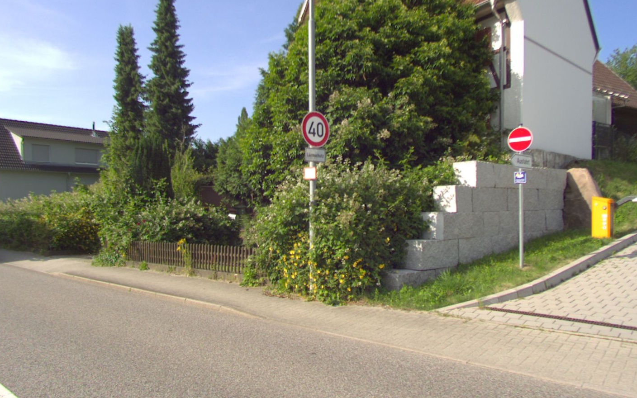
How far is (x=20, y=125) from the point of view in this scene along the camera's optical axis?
3665cm

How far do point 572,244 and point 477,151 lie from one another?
335 centimetres

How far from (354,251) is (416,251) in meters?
1.31

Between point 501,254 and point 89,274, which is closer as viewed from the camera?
point 501,254

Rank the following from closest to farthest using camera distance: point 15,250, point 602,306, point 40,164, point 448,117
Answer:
point 602,306, point 448,117, point 15,250, point 40,164

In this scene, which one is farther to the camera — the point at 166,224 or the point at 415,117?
the point at 166,224

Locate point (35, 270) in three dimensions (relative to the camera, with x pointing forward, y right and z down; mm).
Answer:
(13409, -8729, 2143)

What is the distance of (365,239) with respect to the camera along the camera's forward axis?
756 centimetres

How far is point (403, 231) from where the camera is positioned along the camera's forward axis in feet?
27.7

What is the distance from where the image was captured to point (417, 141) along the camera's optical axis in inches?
446

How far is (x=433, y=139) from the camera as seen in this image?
12.6 meters

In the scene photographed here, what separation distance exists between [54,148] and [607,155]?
36414mm

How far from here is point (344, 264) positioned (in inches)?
292

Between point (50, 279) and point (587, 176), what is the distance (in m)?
14.2

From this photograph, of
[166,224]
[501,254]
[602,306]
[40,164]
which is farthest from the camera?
[40,164]

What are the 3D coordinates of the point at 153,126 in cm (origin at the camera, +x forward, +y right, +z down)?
(2930, -1085, -462)

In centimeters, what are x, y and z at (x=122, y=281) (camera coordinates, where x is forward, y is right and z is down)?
(988, -442, 182)

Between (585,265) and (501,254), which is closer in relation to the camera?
(585,265)

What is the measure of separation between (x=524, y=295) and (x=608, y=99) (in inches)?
762

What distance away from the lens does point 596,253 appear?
8.79 meters

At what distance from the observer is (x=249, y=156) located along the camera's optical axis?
1365 centimetres

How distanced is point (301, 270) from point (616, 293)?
476 cm

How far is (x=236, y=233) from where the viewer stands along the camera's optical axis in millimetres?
15962
